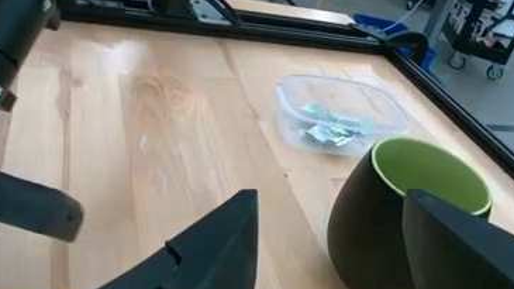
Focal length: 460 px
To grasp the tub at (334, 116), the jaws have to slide right.
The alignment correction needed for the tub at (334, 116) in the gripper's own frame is 46 mm to the right and 115 mm down.
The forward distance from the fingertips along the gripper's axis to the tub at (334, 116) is 401 mm.
